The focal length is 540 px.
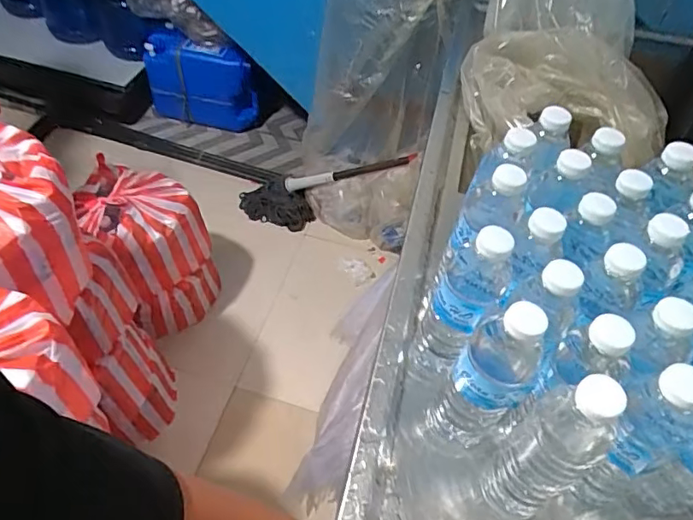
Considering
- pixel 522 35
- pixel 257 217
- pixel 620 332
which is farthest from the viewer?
pixel 257 217

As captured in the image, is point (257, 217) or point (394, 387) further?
point (257, 217)

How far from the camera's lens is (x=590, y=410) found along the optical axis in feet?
1.238

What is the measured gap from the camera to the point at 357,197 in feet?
6.096

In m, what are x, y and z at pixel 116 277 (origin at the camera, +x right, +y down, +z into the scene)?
(-0.477, 0.036, 1.113)

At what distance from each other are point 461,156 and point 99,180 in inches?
38.72

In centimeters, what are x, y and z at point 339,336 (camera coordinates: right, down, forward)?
(-1.8, 19.0, 134.3)

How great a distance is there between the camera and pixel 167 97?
87.63 inches

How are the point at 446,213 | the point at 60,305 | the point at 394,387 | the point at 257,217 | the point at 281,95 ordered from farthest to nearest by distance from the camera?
the point at 281,95 > the point at 257,217 > the point at 60,305 > the point at 446,213 > the point at 394,387

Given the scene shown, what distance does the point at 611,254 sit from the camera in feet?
1.538

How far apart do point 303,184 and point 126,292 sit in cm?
92.3

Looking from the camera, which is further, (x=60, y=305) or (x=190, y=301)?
(x=190, y=301)

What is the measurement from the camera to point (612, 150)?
0.581 meters

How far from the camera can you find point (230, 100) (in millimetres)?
2213

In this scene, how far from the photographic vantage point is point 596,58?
3.096 feet

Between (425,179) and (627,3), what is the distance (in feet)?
1.947

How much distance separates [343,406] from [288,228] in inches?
41.98

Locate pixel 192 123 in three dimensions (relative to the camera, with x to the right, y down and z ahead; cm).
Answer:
(-65.7, -58.2, 229.5)

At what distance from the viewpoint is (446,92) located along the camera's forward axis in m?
0.994

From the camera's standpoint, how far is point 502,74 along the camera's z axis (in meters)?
0.931

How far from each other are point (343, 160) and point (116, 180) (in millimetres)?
782

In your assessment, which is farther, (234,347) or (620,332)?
(234,347)

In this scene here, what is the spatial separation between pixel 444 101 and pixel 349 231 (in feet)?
3.157
